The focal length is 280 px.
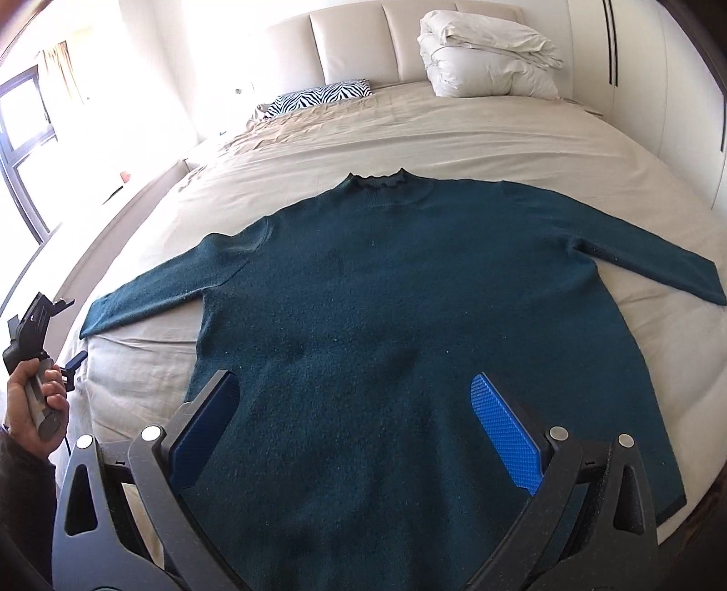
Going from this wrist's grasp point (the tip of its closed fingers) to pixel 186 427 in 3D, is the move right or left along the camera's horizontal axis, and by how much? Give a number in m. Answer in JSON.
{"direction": "left", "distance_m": 0.055}

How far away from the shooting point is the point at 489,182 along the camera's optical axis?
15.34 inches

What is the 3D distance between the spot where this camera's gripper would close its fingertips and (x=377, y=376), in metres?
0.093

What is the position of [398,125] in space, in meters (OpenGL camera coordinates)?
(0.121, 0.492, -0.720)

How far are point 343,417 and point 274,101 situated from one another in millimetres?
1882

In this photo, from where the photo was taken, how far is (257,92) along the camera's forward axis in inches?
61.03

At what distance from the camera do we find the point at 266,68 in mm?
1400

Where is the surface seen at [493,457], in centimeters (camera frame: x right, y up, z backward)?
(9.6, -11.6, -15.5)

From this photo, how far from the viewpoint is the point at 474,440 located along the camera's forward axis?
0.543 feet

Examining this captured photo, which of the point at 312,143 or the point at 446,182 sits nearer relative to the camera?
the point at 446,182

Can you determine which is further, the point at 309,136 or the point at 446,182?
the point at 309,136

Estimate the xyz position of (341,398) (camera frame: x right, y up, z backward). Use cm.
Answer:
(-1.3, -8.3, -20.8)

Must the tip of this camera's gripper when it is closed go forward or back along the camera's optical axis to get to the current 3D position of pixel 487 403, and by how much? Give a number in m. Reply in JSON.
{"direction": "back", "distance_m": 0.036}

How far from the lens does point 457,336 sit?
226 mm

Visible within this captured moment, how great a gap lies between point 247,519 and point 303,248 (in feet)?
0.965

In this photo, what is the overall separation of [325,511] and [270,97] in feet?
7.026

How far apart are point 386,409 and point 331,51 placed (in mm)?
2003

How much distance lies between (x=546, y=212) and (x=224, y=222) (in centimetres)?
52.6

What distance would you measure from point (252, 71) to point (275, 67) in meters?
0.194

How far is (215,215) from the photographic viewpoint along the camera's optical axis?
1.630 feet

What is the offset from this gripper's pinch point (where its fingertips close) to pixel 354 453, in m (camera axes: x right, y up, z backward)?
(-0.003, -0.078, -0.046)

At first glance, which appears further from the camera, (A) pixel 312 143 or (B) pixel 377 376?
(A) pixel 312 143

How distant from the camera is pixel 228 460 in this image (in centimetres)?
17.8

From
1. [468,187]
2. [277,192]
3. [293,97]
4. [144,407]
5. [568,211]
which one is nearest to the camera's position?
[144,407]

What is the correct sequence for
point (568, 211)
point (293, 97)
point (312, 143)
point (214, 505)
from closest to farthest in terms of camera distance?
point (214, 505), point (568, 211), point (312, 143), point (293, 97)

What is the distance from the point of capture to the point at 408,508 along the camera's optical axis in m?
0.144

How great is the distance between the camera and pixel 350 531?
5.36 inches
